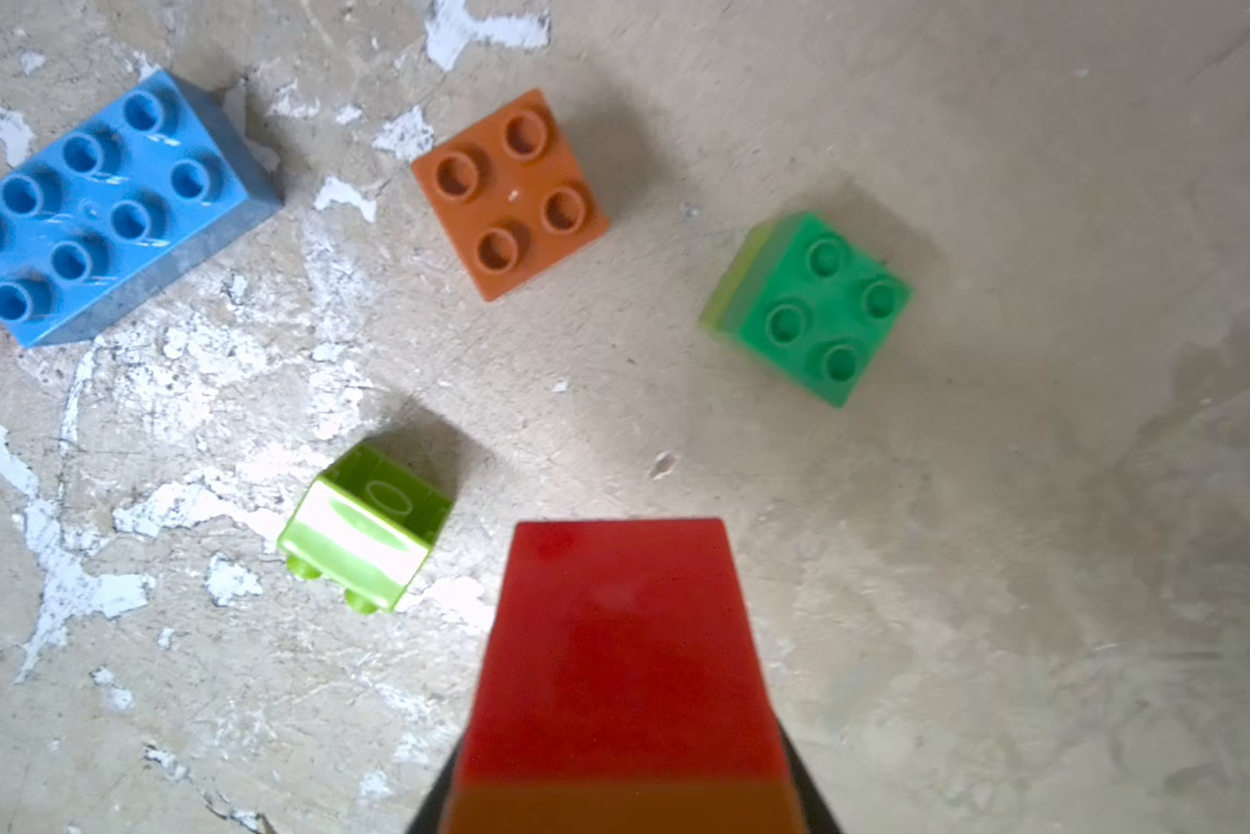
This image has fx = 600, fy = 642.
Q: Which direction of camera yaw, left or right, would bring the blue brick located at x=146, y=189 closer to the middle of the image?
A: Left
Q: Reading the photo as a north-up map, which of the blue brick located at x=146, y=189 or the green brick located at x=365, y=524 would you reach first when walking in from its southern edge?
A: The green brick
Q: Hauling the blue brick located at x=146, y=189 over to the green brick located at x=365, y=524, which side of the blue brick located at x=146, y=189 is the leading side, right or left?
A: Right
